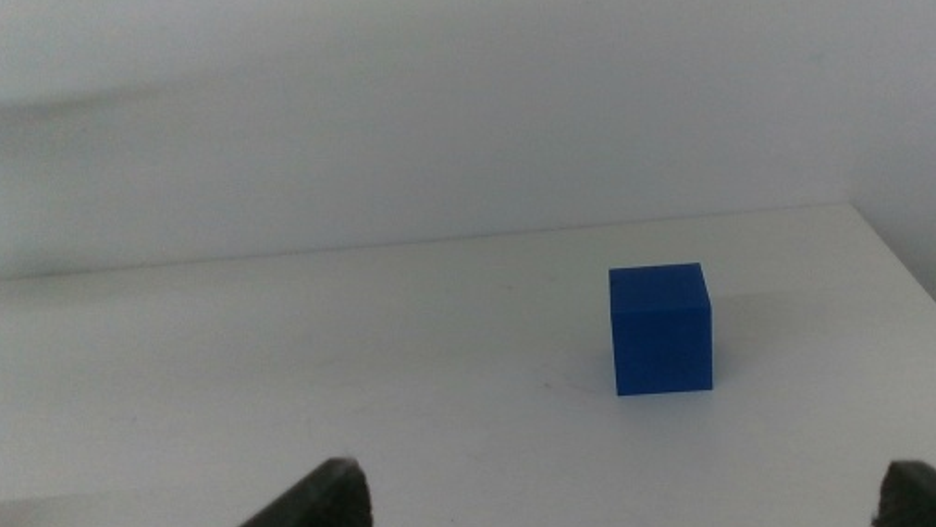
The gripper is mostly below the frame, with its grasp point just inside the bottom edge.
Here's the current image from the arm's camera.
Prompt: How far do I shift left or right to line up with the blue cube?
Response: right: 3.3 centimetres

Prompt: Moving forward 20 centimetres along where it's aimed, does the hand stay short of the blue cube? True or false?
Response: true

